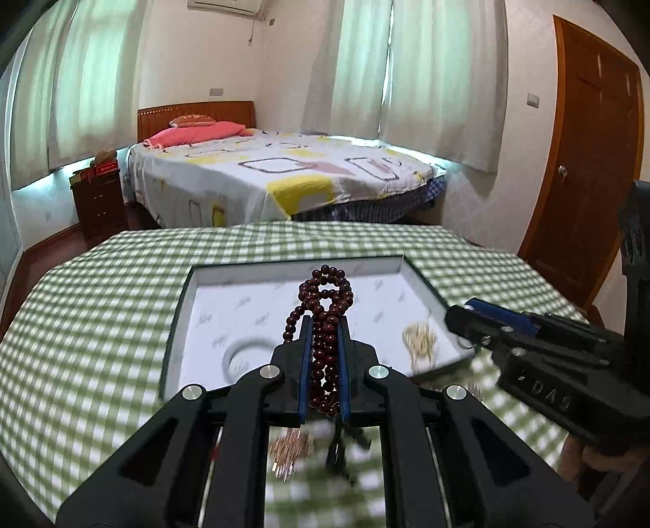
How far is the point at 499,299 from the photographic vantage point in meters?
0.374

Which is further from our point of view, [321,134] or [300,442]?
[321,134]

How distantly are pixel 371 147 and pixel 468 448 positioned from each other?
71.74 inches

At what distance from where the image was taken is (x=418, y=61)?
123.4 cm

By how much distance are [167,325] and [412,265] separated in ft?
1.191

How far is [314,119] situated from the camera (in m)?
1.959

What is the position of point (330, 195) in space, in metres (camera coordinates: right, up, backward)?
(0.013, 0.191, -0.696)

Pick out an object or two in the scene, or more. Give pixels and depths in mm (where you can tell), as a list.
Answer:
- white tray (195, 316): 286 mm
- dark bead string (325, 308)
- bed (284, 174): 669 mm
- checked table (101, 293)

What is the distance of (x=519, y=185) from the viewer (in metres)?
1.225

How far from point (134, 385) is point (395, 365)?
0.292 meters

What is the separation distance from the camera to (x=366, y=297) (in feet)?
1.159

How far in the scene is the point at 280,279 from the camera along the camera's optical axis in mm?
364

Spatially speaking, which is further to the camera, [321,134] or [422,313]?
[321,134]

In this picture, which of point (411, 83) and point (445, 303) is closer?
point (445, 303)

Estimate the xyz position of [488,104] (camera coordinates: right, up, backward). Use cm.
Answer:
(102.0, 98.9, -108.0)

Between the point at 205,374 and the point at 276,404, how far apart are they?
7.89 inches

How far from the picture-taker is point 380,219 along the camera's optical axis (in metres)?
1.044

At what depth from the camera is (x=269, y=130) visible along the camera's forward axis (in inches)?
96.51
